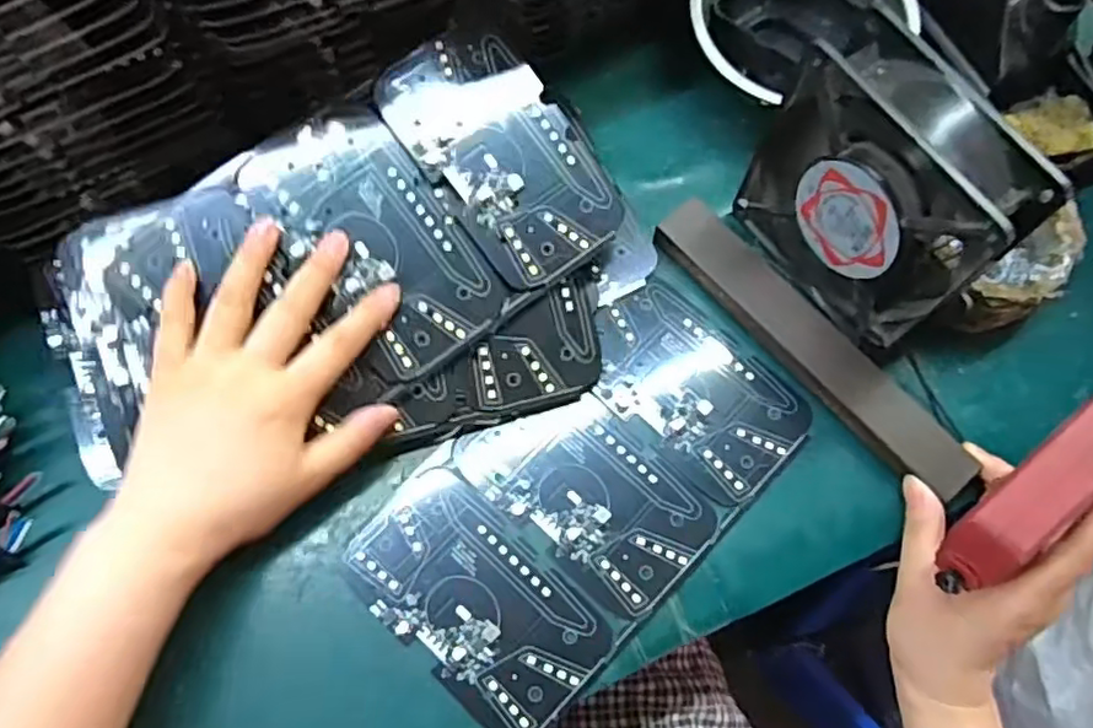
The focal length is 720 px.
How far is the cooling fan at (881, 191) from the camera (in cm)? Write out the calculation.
Endpoints: (813, 44), (1008, 252)
True size ≈ 13.9 cm
Apparent size = √((1008 − 813)² + (252 − 44)²) = 285 px
Depth = focal length × true size / apparent size = 720 × 13.9 / 285 = 35.1 cm
